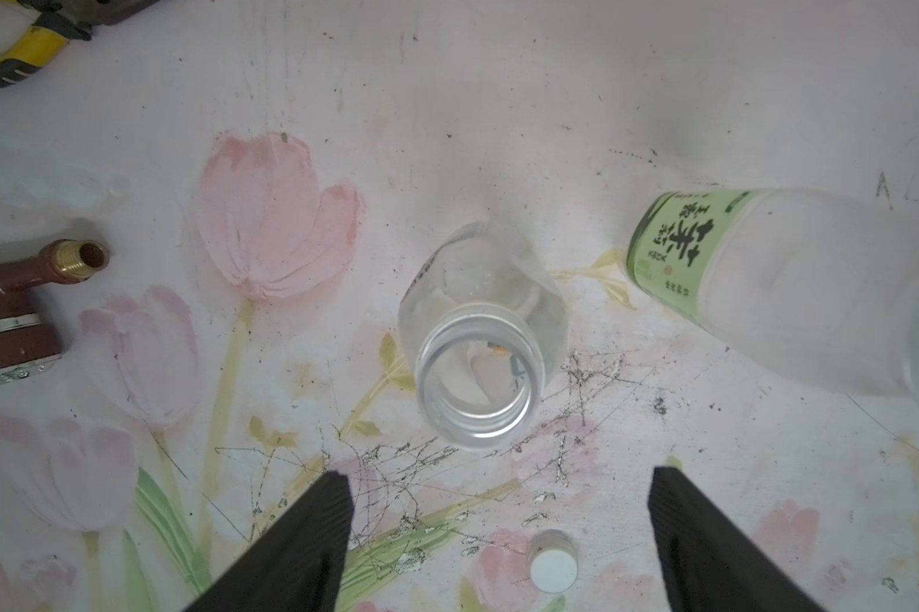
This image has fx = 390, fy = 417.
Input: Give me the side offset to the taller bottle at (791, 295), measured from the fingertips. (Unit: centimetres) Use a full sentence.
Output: The left-right offset of the taller bottle at (791, 295) with respect to the end effector is 8.9 centimetres to the right.
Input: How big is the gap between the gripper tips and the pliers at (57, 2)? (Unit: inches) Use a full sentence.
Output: The separation between the fingertips and the pliers at (57, 2) measures 14.1 inches.
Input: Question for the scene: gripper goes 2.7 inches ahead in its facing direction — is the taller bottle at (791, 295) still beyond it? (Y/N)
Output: N
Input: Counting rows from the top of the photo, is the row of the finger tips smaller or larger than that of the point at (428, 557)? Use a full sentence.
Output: The row number is smaller for the finger tips.
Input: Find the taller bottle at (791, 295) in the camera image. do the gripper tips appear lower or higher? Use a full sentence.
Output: The gripper tips are lower in the camera image.
